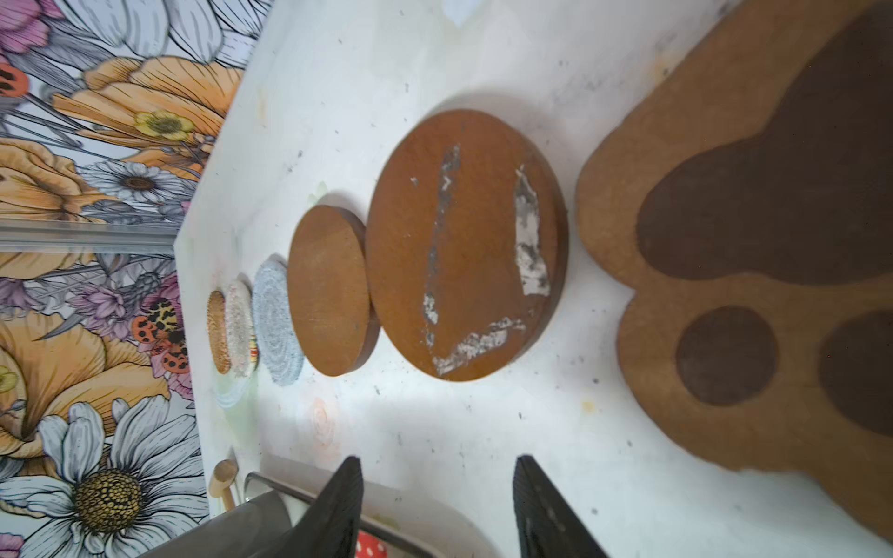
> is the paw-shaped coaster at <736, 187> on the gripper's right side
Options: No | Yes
Yes
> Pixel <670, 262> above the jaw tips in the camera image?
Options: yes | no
yes
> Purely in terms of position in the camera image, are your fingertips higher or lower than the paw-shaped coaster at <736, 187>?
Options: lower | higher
lower
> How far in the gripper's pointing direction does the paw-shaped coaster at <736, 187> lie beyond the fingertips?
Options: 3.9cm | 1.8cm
1.8cm
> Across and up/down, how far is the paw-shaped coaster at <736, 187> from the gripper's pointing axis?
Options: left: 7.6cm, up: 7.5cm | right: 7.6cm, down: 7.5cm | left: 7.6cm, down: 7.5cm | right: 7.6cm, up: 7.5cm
right: 7.6cm, up: 7.5cm
